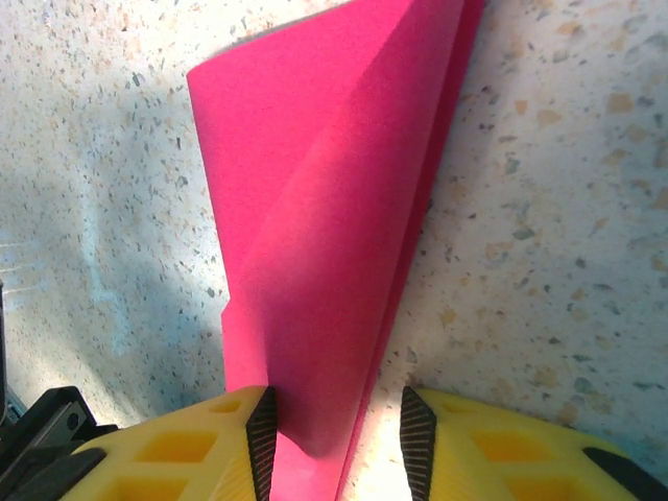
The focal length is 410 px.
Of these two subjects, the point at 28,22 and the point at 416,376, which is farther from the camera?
the point at 28,22

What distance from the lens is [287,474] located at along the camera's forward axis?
114 mm

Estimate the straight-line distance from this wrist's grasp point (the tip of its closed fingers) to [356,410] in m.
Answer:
0.007

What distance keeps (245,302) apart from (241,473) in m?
0.054

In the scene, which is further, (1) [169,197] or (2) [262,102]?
(1) [169,197]

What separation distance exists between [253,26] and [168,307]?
0.337 ft

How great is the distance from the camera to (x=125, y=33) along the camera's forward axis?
132 mm

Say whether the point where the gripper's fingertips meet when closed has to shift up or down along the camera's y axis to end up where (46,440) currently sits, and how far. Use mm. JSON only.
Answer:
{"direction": "down", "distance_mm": 30}

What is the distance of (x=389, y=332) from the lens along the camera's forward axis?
0.091 metres

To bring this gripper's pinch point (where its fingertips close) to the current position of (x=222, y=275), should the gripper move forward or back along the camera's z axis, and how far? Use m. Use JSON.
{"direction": "forward", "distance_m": 0.034}

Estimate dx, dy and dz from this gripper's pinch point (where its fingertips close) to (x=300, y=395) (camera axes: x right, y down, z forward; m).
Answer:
(-0.010, 0.001, 0.009)

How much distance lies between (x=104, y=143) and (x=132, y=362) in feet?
0.320

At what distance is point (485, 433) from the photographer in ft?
0.228

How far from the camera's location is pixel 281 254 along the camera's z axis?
98 millimetres

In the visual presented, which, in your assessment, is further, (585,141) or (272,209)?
(272,209)

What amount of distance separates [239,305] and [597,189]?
0.294 feet

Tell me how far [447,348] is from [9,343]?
0.398 m

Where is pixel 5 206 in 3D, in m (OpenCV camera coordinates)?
(-0.212, -0.031, 0.260)

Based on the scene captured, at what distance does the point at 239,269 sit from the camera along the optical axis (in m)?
0.115

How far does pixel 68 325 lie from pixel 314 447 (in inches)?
7.70

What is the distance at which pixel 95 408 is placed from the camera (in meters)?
0.236

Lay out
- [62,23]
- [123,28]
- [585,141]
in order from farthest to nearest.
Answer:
[62,23]
[123,28]
[585,141]

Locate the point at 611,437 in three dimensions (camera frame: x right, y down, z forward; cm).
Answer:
(4.6, 3.1, 6.8)

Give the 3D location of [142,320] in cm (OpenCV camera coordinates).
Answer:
(-8.1, 2.8, 17.0)

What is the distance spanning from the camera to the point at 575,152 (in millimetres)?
62

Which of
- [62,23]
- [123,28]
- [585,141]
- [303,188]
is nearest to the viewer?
[585,141]

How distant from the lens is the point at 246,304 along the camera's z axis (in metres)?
0.113
